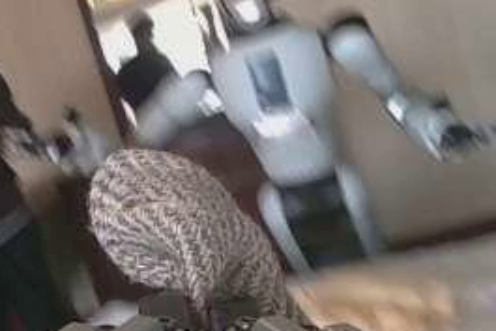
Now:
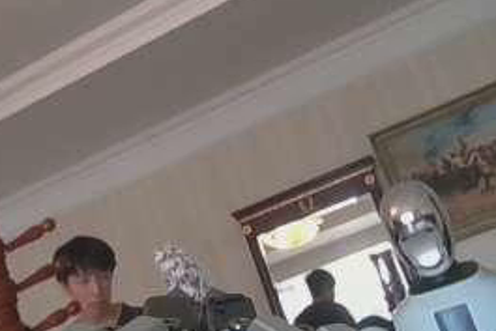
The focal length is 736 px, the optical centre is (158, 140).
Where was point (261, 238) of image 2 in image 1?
out of view
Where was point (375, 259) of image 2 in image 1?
[197, 9]
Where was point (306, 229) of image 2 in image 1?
out of view
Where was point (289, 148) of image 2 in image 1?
out of view
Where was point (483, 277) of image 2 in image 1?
[293, 29]
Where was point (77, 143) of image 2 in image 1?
out of view
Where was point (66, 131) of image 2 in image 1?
out of view
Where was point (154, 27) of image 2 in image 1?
out of view
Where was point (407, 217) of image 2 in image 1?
out of view
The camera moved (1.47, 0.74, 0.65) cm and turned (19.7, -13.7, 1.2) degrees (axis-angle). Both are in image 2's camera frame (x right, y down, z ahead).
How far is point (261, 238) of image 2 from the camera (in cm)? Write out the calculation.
In image 1: out of view, so can't triangulate
Estimated depth: about 367.9 cm
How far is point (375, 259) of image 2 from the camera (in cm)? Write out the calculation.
In image 1: (197, 9)
Lens distortion: small
Without the rotation = (197, 9) rotated by (-19.7, 13.7, -1.2) degrees = (381, 263)
Disparity in x = 381 - 375 = 6 px, too small to triangulate
Estimated depth: about 341.1 cm
